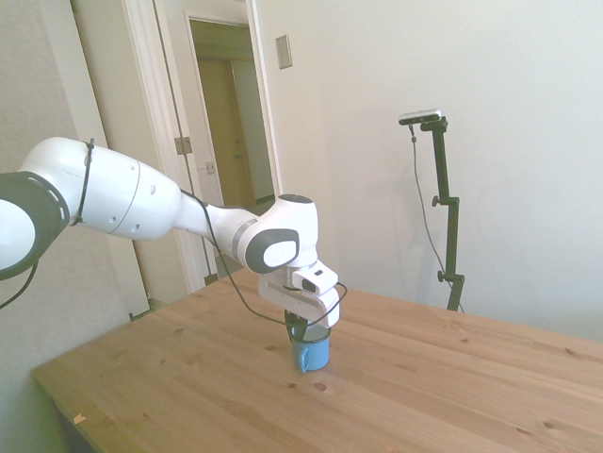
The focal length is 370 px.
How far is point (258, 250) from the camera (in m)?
0.638
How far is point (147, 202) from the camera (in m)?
0.485
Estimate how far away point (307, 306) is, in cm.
75.9
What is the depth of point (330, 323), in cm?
73.1
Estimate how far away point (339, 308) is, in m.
0.747
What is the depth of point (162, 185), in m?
0.505
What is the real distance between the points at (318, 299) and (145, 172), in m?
0.395
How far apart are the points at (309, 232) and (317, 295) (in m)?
0.124
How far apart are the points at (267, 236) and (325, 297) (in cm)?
17.6
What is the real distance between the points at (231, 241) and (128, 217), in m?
0.225
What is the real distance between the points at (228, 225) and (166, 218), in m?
0.194
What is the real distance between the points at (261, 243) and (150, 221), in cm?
19.7
